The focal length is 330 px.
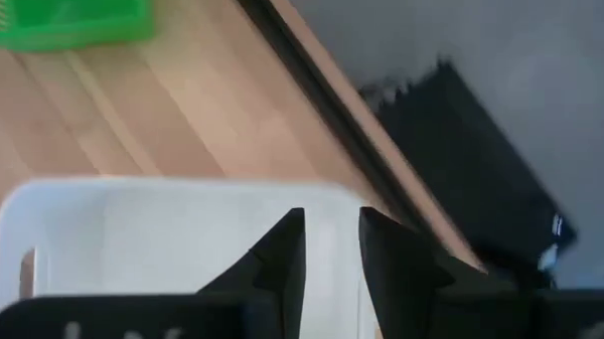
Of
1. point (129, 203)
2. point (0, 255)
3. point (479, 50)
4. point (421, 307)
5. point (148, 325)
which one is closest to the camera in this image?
point (148, 325)

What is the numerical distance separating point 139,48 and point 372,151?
8.92 inches

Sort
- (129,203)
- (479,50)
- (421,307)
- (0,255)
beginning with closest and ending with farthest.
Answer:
1. (421,307)
2. (0,255)
3. (129,203)
4. (479,50)

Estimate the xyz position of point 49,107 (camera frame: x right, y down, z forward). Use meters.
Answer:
(-0.226, -0.056, 0.289)

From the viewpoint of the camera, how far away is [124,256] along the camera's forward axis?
0.860 feet

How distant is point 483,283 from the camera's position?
60 mm

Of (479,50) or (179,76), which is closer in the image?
(179,76)

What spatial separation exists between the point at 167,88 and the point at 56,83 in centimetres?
10.2

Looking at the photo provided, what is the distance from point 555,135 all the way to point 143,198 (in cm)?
128.0

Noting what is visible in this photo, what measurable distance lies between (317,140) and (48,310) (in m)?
0.257

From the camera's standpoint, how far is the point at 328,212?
274 mm

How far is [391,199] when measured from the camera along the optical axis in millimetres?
277

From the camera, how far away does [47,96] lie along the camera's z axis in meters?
0.289

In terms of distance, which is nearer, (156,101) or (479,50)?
(156,101)

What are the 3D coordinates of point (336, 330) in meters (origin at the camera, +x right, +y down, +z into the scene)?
(0.029, 0.134, 0.266)

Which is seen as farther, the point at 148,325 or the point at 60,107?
the point at 60,107

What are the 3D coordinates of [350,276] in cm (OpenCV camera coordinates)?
(4.1, 8.9, 26.9)

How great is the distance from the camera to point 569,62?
3.562 ft

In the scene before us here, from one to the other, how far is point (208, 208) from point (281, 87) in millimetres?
122

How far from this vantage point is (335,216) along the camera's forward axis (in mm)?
274

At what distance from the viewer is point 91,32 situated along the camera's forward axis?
0.862 ft

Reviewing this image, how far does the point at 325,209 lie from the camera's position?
27.5 centimetres

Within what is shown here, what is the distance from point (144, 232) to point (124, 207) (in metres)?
0.027
